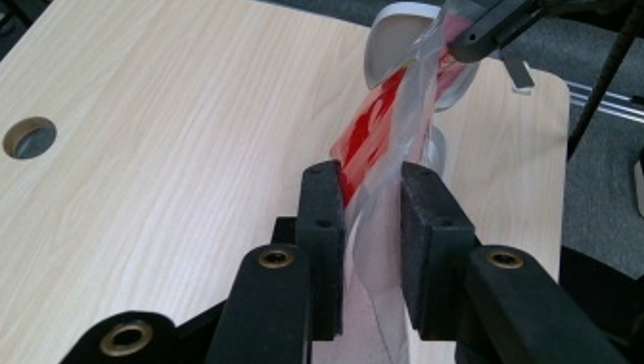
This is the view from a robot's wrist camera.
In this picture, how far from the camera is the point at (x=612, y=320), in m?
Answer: 0.400 metres
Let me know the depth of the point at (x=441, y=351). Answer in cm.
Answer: 32.8 centimetres
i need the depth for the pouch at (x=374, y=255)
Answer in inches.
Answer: 4.0 inches
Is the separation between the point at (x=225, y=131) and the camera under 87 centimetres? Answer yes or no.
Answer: Yes
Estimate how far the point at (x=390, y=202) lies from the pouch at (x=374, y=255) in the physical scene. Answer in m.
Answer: 0.014 metres
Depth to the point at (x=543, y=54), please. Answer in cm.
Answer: 128.6 centimetres
